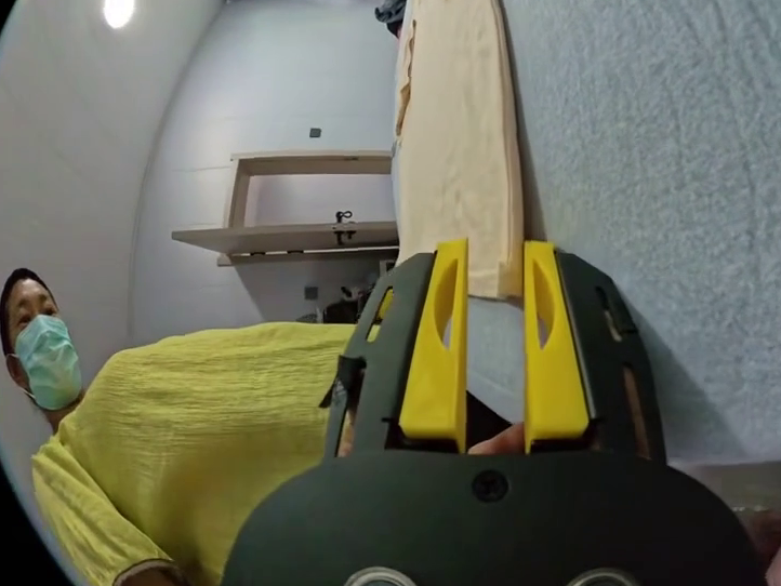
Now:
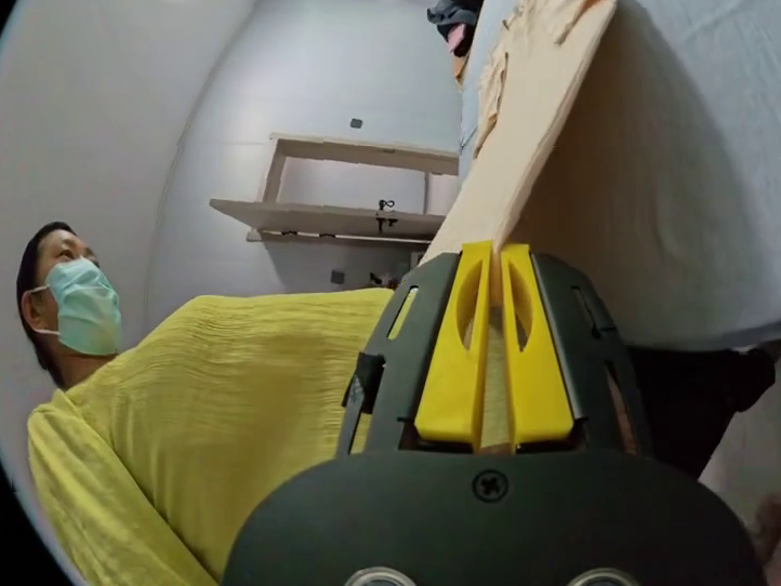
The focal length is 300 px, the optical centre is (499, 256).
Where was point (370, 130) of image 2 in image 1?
[329, 138]
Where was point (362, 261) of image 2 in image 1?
[333, 274]
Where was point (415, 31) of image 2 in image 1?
[367, 32]
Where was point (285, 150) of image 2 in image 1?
[248, 170]
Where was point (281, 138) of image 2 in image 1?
[242, 158]
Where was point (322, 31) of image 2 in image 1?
[276, 43]
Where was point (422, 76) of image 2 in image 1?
[379, 76]
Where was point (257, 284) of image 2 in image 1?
[231, 309]
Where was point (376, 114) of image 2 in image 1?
[335, 120]
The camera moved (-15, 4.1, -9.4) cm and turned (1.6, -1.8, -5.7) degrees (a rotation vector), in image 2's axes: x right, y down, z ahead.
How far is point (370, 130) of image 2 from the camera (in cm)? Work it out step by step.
In image 1: (329, 138)
Lens distortion: too large to triangulate
Depth by eye: about 265.1 cm
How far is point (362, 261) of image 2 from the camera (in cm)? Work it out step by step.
In image 1: (333, 274)
Lens distortion: too large to triangulate
Depth by eye: about 241.9 cm
